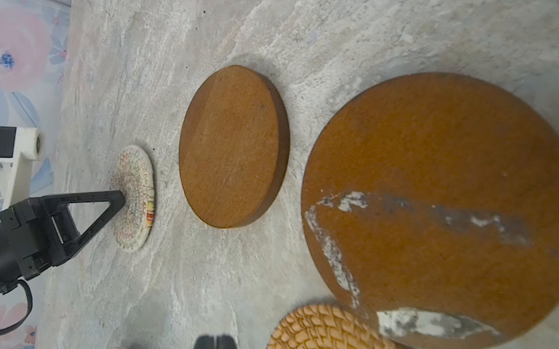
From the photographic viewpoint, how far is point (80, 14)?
0.509m

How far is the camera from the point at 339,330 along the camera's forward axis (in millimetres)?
191

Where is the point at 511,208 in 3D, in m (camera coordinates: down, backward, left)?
(0.011, -0.141, -0.079)

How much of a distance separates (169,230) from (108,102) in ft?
0.700

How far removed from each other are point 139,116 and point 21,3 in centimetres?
44.6

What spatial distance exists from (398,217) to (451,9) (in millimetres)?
89

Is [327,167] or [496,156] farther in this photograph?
[327,167]

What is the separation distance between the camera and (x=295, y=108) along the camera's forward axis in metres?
0.219

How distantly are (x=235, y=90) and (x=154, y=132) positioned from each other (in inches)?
5.31

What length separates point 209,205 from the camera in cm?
25.2

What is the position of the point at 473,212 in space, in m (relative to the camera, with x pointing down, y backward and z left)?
(0.013, -0.148, -0.071)

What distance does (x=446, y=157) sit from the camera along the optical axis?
0.154 m

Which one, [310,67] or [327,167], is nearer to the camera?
[327,167]

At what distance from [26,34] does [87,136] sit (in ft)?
0.970

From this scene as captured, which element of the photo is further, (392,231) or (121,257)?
(121,257)

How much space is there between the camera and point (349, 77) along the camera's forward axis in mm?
196

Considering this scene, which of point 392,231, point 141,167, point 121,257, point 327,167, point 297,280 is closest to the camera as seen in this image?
point 392,231

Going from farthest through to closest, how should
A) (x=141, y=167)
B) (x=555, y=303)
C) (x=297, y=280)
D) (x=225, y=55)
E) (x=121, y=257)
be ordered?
1. (x=121, y=257)
2. (x=141, y=167)
3. (x=225, y=55)
4. (x=297, y=280)
5. (x=555, y=303)

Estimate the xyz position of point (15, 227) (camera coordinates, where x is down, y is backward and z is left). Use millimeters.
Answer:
(46, -275, 239)

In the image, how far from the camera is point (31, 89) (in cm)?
58.4

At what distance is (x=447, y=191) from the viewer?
6.06 inches

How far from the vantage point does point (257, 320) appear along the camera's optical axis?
0.232 m

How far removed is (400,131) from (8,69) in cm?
69.3
